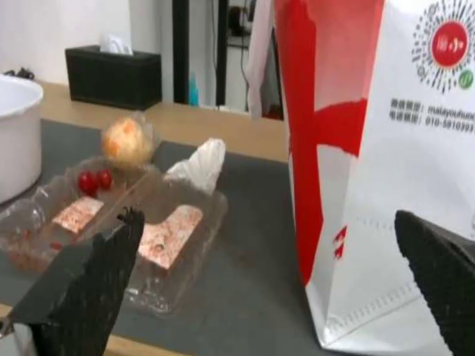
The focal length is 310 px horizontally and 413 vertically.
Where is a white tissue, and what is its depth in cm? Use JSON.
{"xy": [110, 43], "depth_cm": 79.6}
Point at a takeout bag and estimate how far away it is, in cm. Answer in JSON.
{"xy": [419, 107], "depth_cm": 21.6}
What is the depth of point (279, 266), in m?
0.371
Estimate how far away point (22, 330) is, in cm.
7.0
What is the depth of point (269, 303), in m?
0.325
